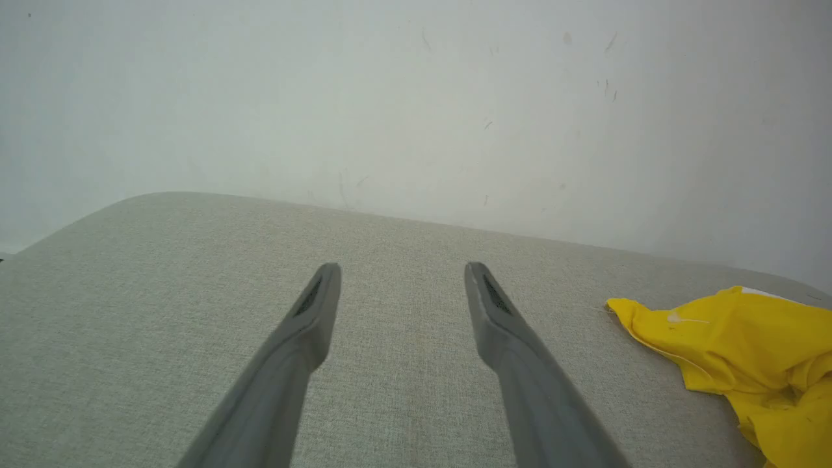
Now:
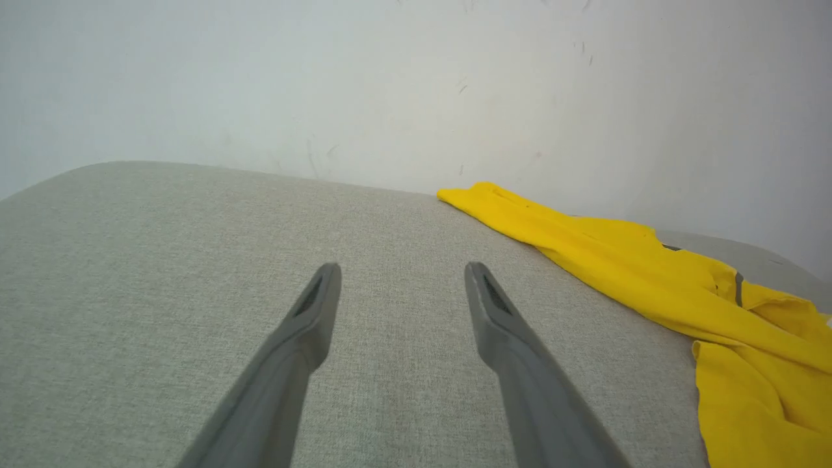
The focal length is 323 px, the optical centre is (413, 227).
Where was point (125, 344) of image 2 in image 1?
[158, 352]
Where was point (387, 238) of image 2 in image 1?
[409, 265]
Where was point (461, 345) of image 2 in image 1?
[478, 375]
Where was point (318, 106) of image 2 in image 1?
[350, 140]
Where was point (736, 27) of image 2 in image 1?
[764, 64]
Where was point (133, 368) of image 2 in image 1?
[163, 375]
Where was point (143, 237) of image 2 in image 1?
[183, 255]
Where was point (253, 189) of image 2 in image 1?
[285, 215]
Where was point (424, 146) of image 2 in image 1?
[449, 178]
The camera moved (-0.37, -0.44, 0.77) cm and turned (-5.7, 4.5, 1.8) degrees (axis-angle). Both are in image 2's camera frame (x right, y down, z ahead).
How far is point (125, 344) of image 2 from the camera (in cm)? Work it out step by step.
Match in image 1: (158, 352)
Lens distortion: too large to triangulate
Depth: about 18.2 cm
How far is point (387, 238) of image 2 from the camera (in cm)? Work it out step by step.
Match in image 1: (409, 265)
Lens distortion: small
Corrected for the turn = (409, 265) rotated by (5.7, -4.5, -1.8) degrees = (384, 233)
Disparity in y = 233 - 238 = -5 px, too small to triangulate
Depth: about 30.8 cm
